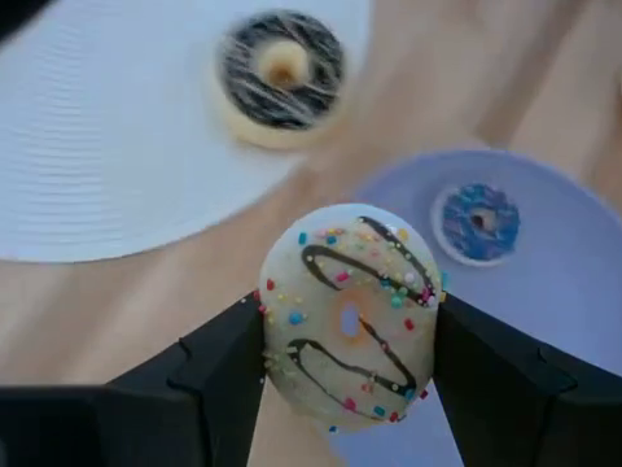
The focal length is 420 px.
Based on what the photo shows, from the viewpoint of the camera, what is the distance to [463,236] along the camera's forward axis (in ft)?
0.746

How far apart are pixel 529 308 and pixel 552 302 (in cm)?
1.4

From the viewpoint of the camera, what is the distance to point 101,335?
0.219 metres

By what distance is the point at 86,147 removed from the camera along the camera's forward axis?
0.242 m

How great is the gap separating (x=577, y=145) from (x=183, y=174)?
0.809 ft

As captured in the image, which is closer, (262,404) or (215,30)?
(262,404)

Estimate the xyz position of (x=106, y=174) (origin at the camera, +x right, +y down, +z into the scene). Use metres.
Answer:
(-0.116, -0.034, 0.239)

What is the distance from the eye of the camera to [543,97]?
0.900ft

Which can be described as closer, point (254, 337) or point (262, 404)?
point (254, 337)

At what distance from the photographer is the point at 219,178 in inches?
9.56

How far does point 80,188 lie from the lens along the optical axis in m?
0.236

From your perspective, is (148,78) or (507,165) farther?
(148,78)

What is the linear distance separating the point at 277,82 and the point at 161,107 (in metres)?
0.074

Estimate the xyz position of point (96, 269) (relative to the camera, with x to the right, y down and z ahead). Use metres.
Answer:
(-0.116, 0.019, 0.227)

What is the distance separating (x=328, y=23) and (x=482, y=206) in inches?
6.05

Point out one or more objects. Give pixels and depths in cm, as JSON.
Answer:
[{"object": "cream donut", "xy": [350, 315], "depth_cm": 9.1}, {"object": "purple plate", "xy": [579, 280], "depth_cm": 23.3}]

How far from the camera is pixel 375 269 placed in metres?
0.090

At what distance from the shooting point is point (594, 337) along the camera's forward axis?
0.227 m
